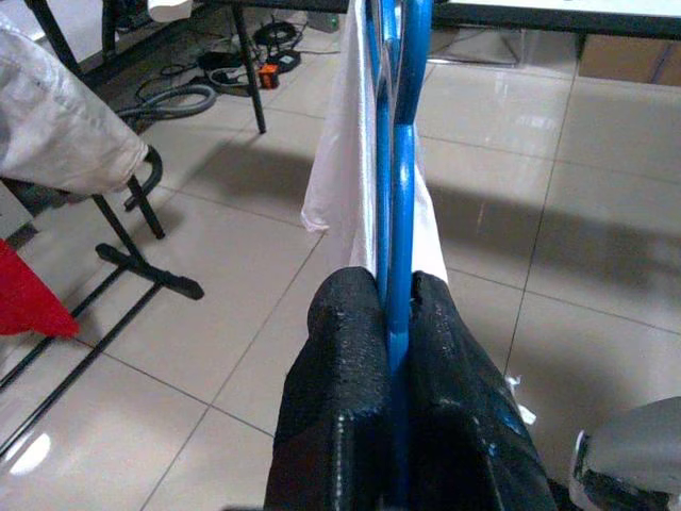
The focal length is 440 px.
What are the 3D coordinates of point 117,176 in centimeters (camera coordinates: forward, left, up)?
(82.5, 43.5, 14.9)

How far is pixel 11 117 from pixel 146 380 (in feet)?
1.835

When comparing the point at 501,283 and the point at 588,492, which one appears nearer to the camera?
the point at 588,492

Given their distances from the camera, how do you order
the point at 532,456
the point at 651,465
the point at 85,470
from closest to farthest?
1. the point at 532,456
2. the point at 651,465
3. the point at 85,470

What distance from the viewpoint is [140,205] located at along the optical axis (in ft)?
3.567

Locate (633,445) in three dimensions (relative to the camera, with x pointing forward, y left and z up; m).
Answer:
(0.412, -0.281, -0.186)

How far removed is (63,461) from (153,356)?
25.0 centimetres

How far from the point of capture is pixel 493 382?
64 millimetres

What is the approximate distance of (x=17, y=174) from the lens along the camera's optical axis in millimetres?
724

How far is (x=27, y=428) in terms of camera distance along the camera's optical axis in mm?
879

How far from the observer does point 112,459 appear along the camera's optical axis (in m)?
0.835

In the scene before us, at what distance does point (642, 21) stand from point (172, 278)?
39.59 inches

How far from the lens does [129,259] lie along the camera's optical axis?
1.094 meters

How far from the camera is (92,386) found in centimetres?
92.6

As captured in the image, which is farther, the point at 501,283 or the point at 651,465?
the point at 501,283

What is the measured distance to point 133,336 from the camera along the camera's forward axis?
99.8 centimetres

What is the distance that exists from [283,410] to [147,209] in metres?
1.161
